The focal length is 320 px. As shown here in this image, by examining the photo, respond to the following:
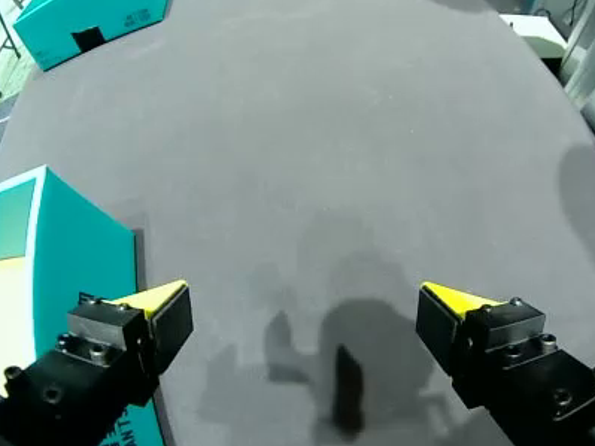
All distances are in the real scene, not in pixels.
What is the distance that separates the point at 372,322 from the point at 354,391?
0.063 m

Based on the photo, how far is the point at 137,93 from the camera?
0.379 m

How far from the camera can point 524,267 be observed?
10.05 inches

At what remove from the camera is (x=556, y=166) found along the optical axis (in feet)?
0.939

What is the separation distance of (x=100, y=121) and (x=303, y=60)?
0.299m

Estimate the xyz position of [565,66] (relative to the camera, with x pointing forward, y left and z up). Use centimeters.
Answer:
(53.6, -72.3, 39.0)

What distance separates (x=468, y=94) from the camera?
1.088 ft

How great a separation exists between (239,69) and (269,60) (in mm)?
42

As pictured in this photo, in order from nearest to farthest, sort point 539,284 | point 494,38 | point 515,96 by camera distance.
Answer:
point 539,284, point 515,96, point 494,38

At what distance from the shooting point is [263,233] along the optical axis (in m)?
0.295

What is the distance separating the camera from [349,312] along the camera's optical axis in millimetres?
264

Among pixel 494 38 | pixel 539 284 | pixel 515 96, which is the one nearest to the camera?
pixel 539 284

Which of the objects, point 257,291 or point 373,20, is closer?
point 257,291

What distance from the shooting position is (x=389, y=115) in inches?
12.96

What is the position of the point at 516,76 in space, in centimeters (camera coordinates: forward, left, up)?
(33.7, -31.7, 20.0)

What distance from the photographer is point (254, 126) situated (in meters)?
0.339

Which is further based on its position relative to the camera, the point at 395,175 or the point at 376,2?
the point at 376,2

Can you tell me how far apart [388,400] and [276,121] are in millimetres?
304

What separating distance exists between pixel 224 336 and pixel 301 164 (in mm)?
183

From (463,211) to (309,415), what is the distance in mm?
239

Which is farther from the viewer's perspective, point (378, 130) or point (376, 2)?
point (376, 2)

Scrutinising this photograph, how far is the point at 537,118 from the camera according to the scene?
1.021ft

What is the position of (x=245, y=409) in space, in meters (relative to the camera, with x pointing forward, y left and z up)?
(0.240, 0.047, -0.165)
